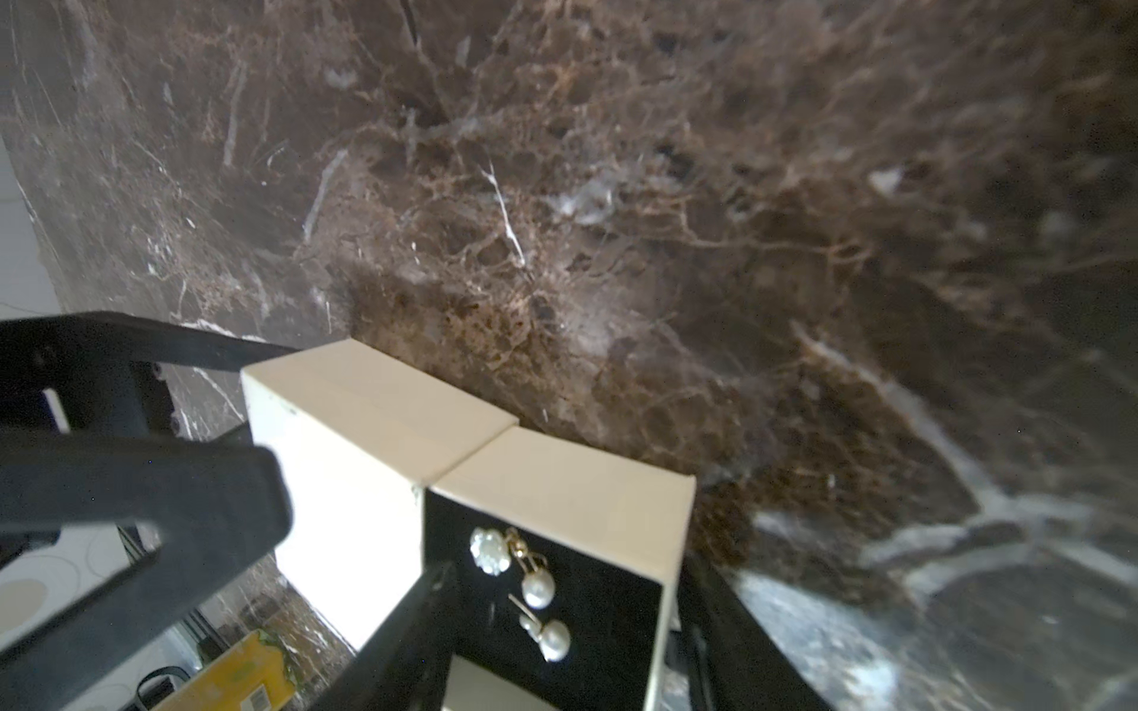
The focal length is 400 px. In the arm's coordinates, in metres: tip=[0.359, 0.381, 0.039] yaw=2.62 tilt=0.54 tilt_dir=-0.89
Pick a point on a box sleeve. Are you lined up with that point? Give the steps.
Box sleeve: pixel (357, 442)
Where the gripper would land: (570, 580)
Error right in the picture ≈ -0.052 m
Error up in the picture ≈ 0.028 m
Picture right, in the arm's axes = (cos(yaw), sin(yaw)) = (cos(2.62), sin(2.62)) = (-0.867, 0.498)
Picture up, in the arm's axes = (-sin(yaw), cos(yaw)) = (-0.498, -0.867)
Move = error right × picture right + error up × picture up = -0.052 × (-0.867, 0.498) + 0.028 × (-0.498, -0.867) = (0.031, -0.050) m
Target = tip + move = (0.359, 0.381) + (0.031, -0.050) = (0.390, 0.331) m
Length of the move = √(0.031² + (-0.050)²) = 0.059 m
Lined up (within 0.02 m)? 0.059 ≥ 0.02, so no
